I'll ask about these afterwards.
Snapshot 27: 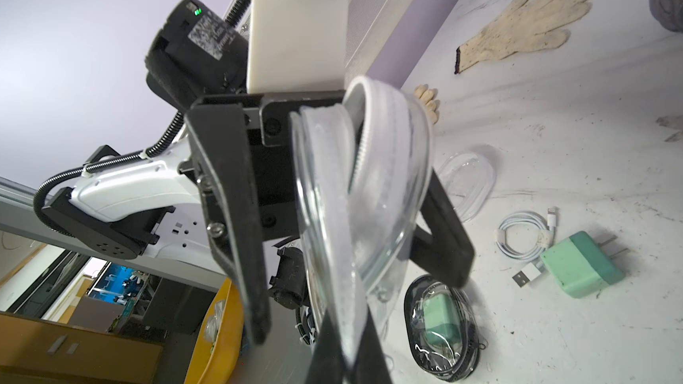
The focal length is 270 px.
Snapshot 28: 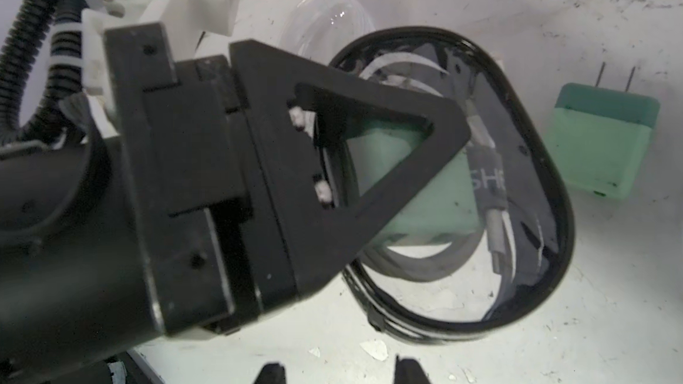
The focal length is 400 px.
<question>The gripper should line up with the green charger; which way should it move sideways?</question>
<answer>Right</answer>
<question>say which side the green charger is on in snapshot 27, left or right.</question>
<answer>Right</answer>
